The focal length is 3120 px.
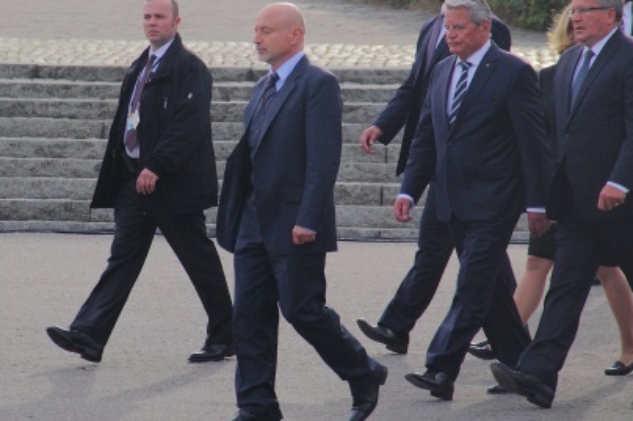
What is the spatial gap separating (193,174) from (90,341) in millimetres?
1034

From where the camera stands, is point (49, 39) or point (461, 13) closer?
point (461, 13)

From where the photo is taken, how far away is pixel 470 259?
13.1 m

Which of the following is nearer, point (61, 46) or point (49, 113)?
point (49, 113)

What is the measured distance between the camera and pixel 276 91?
1236cm

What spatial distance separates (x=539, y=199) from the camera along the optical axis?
42.8 feet

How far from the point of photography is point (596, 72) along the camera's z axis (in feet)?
42.3

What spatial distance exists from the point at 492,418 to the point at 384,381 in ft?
1.52

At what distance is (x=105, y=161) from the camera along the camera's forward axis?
49.8 ft

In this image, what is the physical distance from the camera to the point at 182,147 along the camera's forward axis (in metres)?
15.0

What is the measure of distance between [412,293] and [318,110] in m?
3.26

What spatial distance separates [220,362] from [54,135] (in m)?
10.2

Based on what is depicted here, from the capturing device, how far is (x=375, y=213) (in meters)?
22.9

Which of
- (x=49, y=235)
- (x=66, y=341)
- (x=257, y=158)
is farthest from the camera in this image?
(x=49, y=235)

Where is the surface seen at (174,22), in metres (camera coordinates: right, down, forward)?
(-0.70, -0.92, 15.30)

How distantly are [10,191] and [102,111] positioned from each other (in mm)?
1776

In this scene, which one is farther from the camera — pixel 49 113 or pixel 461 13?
pixel 49 113

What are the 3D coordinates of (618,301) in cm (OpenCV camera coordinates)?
(141, 42, 1459)

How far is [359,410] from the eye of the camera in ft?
40.5

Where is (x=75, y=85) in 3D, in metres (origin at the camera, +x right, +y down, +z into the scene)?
(-2.01, -1.05, 25.95)

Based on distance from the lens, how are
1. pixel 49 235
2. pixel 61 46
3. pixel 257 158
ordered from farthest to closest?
pixel 61 46, pixel 49 235, pixel 257 158

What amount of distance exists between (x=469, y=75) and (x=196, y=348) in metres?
2.93

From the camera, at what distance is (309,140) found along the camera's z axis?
1211cm
